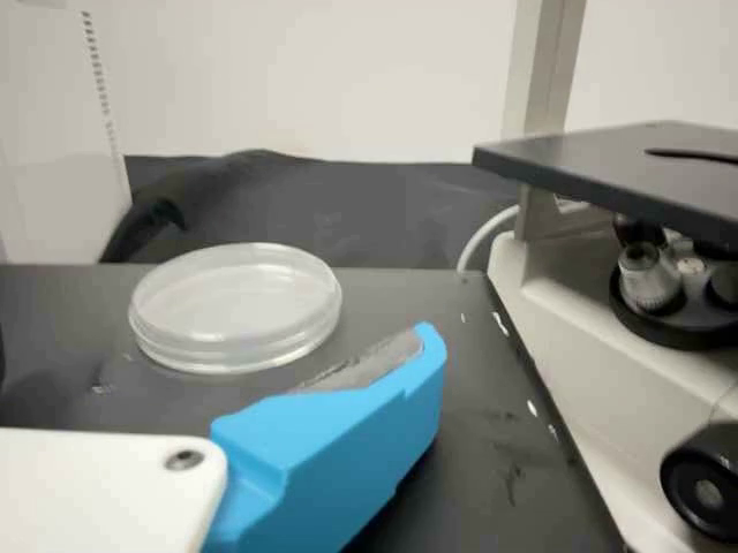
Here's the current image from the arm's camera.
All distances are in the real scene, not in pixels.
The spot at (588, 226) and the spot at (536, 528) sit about 24.9 cm from each other.
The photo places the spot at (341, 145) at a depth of 109.8 cm.
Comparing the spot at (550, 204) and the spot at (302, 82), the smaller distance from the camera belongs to the spot at (550, 204).
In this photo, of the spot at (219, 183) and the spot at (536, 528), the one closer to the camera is the spot at (536, 528).
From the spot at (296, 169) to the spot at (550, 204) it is 76.2 cm.
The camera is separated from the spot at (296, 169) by 101.6 cm.
